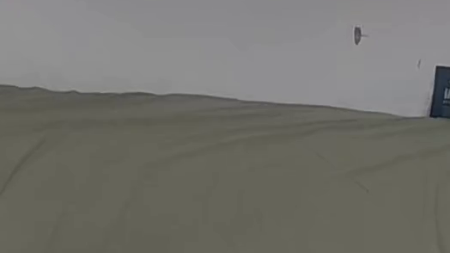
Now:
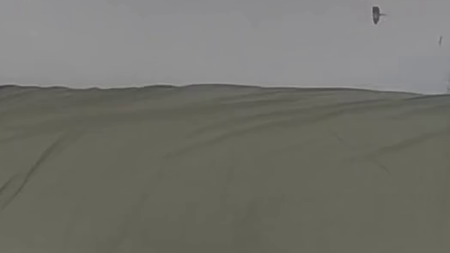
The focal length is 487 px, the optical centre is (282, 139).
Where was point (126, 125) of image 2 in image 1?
[107, 131]
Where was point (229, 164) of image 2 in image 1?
[212, 177]
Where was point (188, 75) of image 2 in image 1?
[168, 84]
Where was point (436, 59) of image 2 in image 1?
[414, 82]
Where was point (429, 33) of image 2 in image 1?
[408, 56]
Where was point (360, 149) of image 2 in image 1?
[340, 167]
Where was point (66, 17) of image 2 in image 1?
[49, 18]
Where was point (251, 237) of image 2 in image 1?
[236, 251]
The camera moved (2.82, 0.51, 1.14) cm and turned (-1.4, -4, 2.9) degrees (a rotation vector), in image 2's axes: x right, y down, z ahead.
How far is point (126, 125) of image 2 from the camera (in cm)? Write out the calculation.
In image 1: (107, 131)
Lens distortion: too large to triangulate
Depth: about 92.2 cm
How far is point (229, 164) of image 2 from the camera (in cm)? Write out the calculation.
In image 1: (212, 177)
Lens distortion: small
With the camera's turn undone = (212, 177) rotated by (1.4, 4, -2.9) degrees = (248, 167)
Parallax in x = 248 - 229 = 19 px
Pixels from centre = 248 - 282 = -34 px
Depth = (focal length * move right - pixels from centre * move ahead) / parallax = (487 * 2.82 - (-34) * 1.14) / 19 = (1373.34 - (-38.76)) / 19 = 1412.1 / 19 = 74.3 cm
